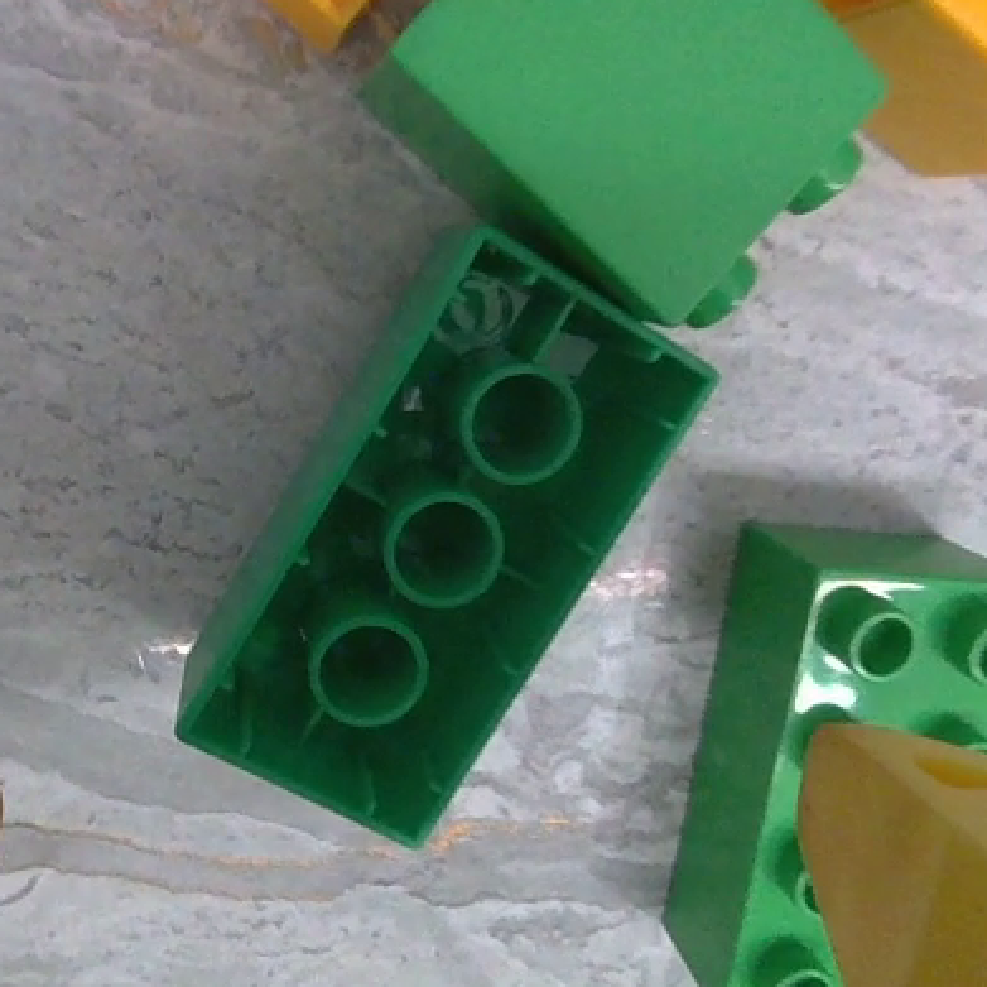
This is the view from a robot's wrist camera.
what's the forward distance to the square green lego seen at (x=622, y=59) from the fingertips along the gripper's pointing direction
Give it in centimeters. ~2.8 cm
how much to nudge the hand left or right for the upside-down green lego seen at (x=445, y=538)
Give it in centimeters. 0.6 cm to the right
the studs-up green lego seen at (x=836, y=690) less than 2.6 cm from the end effector fingertips
Yes or no? no
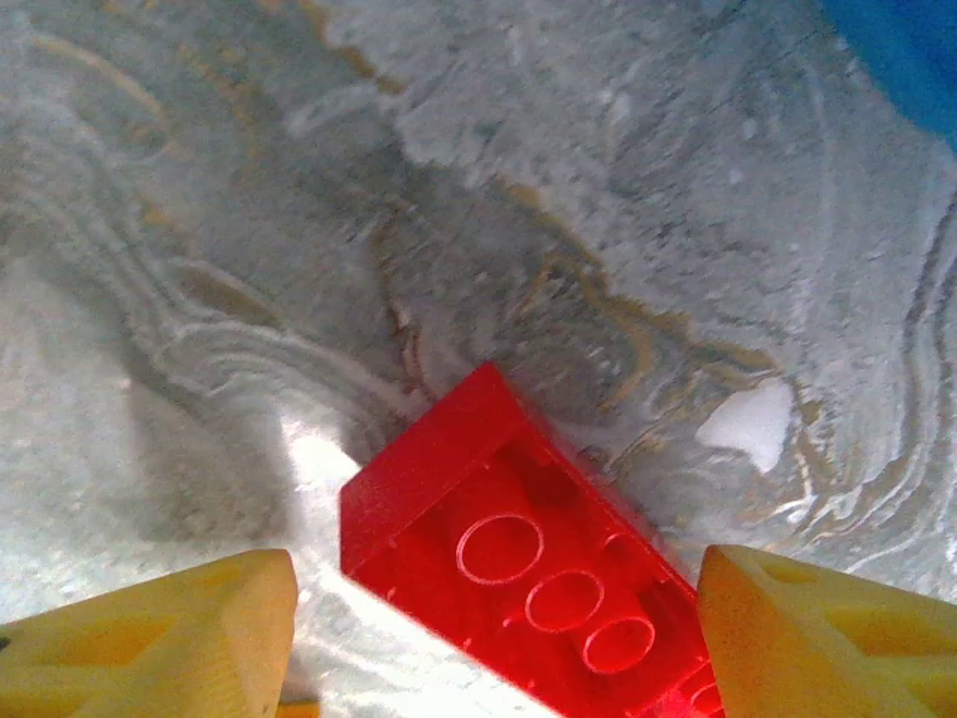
the red brick seen at (x=494, y=509) less than 3 cm from the end effector fingertips
Yes or no? yes
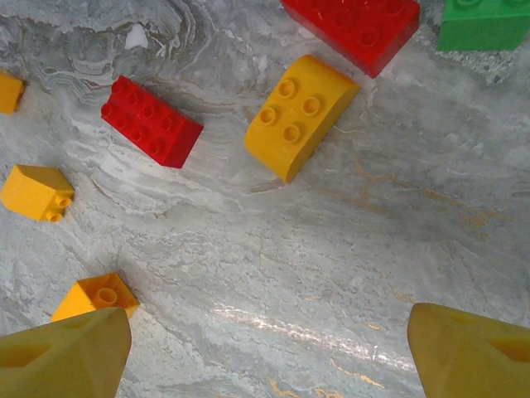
the rounded yellow brick seen at (x=300, y=113) less than 5.7 cm from the end effector fingertips
Yes or no? no
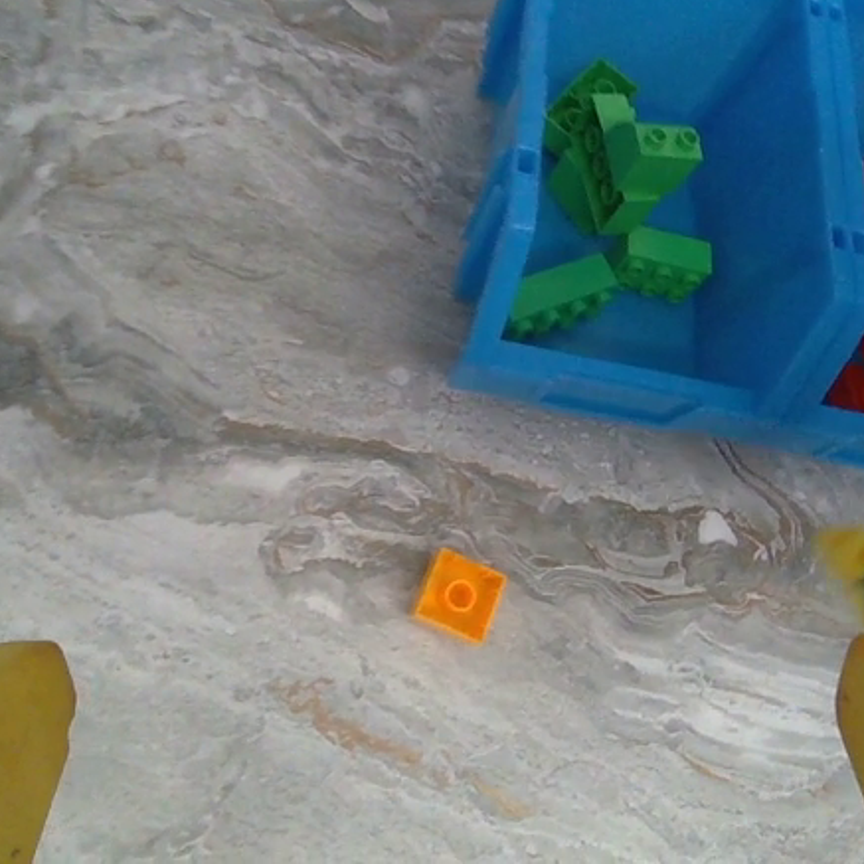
the orange lego less than 10 cm from the end effector fingertips
Yes or no? no
